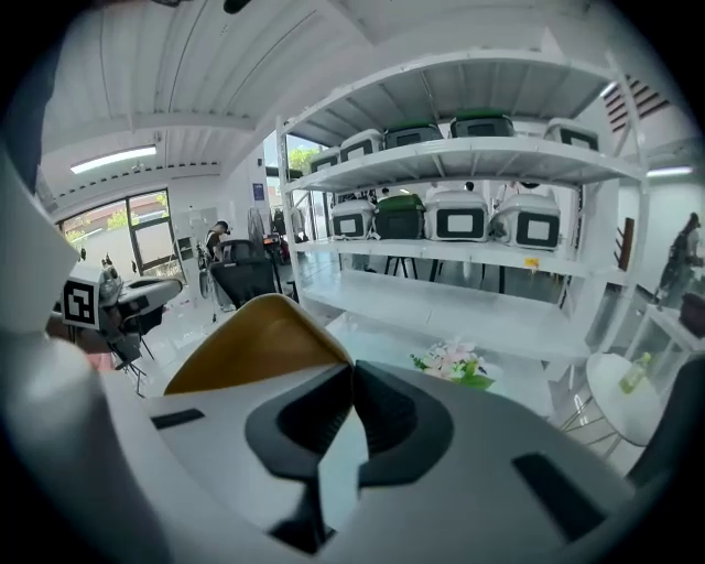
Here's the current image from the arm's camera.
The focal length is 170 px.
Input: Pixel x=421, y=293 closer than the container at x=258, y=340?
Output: nope
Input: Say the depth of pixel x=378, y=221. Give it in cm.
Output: 93.9 cm
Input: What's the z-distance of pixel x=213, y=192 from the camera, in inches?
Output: 107.7 in
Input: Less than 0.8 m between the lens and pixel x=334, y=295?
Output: nope
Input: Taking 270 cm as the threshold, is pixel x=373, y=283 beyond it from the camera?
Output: nope
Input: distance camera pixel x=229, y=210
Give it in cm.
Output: 310.5 cm
